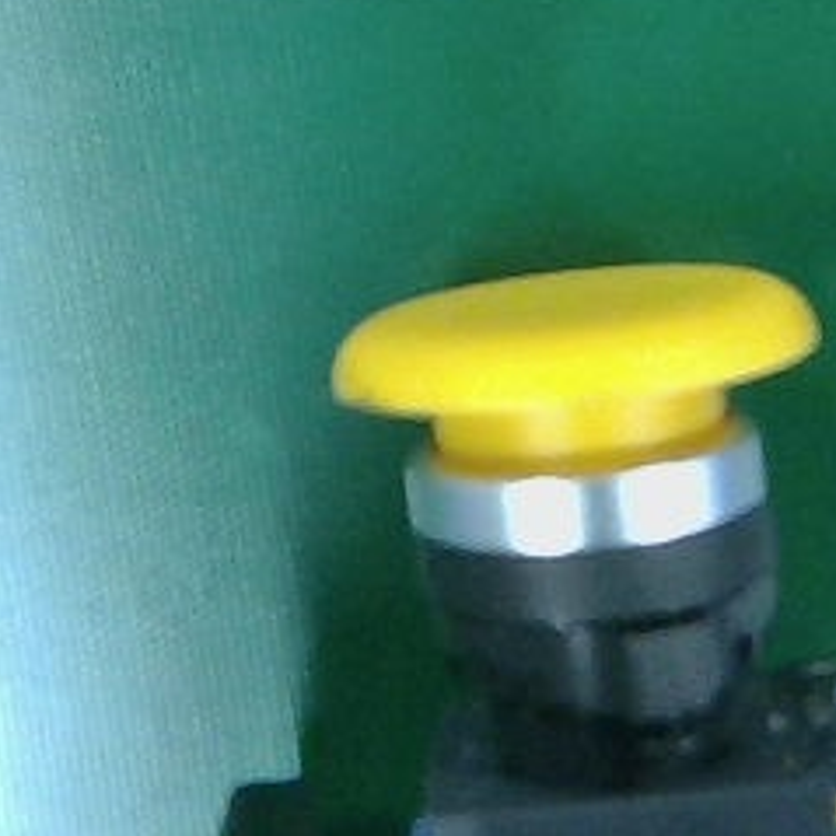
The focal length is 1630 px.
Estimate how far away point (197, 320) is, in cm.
15.9
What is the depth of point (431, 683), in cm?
16.0
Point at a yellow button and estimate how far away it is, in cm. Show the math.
Pixel: (603, 369)
Edge pixels: (337, 388), (808, 352)
Size in the image = sqrt((808 - 337)^2 + (388 - 352)^2) = 472 px
Physical size ≈ 4.1 cm
Depth = focal length * physical size / size in the image = 1630 * 4.1 / 472 = 14.2 cm
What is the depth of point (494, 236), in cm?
15.7
